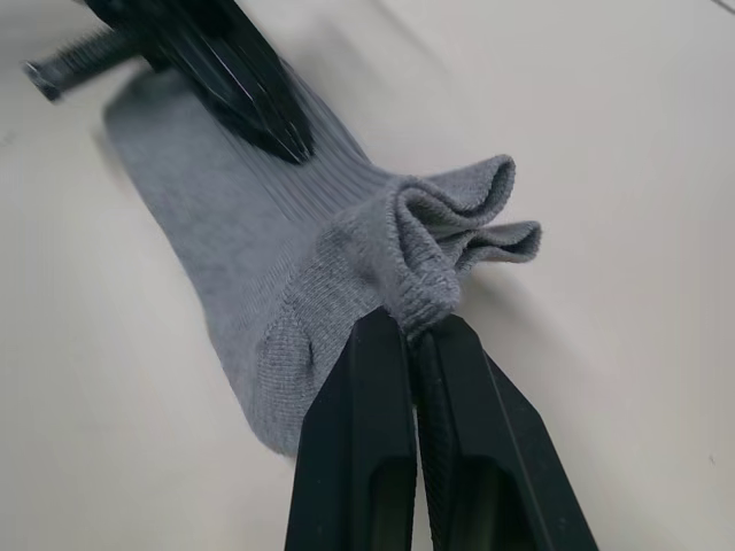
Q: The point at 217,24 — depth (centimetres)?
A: Around 17.3 centimetres.
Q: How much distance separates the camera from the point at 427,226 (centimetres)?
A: 9.8 centimetres, roughly.
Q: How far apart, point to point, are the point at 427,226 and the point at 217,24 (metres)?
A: Around 0.136 metres.
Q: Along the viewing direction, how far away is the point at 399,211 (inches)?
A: Depth: 3.4 inches.
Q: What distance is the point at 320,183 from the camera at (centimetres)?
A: 17.2 centimetres.
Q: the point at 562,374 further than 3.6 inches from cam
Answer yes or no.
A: yes
